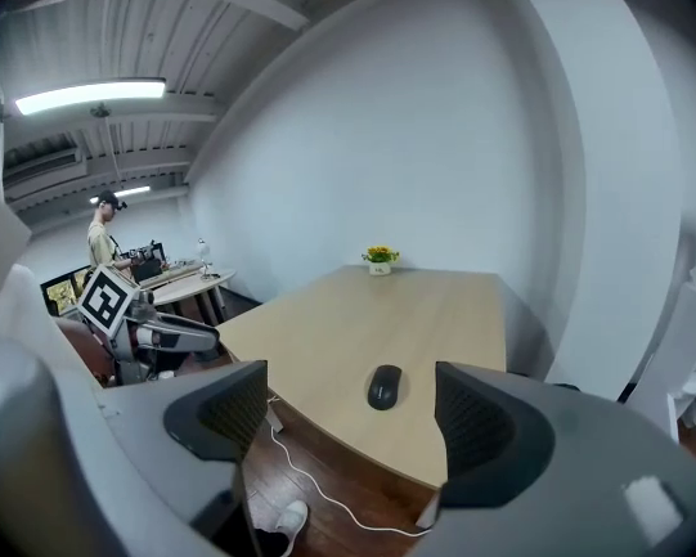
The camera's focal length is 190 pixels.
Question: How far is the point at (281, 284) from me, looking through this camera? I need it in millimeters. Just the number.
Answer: 2069

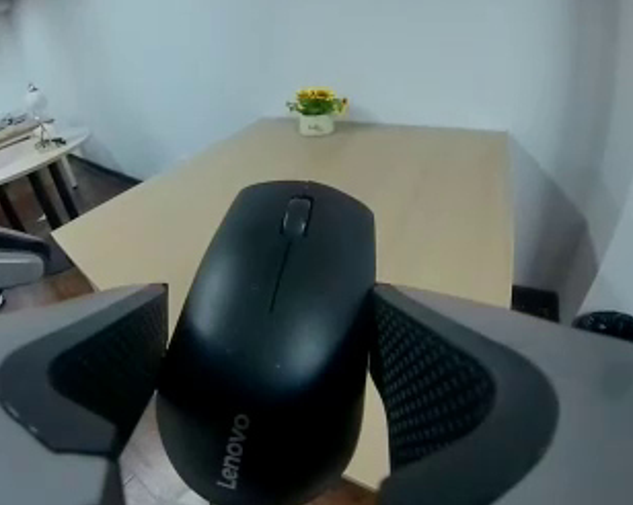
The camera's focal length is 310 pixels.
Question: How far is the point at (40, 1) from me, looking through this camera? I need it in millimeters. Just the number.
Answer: 1617

